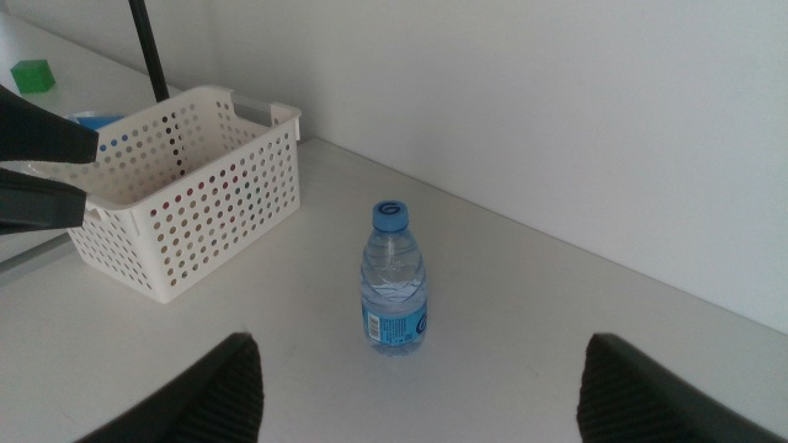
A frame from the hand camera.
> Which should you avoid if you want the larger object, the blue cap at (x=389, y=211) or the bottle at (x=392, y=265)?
the blue cap
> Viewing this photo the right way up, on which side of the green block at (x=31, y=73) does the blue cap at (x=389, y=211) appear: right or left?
right
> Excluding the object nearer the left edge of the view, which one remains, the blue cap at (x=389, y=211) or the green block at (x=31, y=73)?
the blue cap
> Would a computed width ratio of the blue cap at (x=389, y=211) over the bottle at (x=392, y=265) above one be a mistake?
yes
